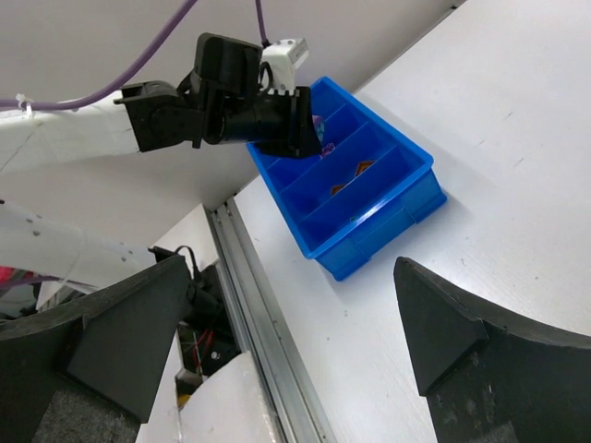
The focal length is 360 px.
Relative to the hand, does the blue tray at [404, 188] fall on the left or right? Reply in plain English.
To line up with the blue tray at [404, 188], the gripper must shift right.
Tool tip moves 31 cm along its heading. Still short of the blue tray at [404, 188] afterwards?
No.
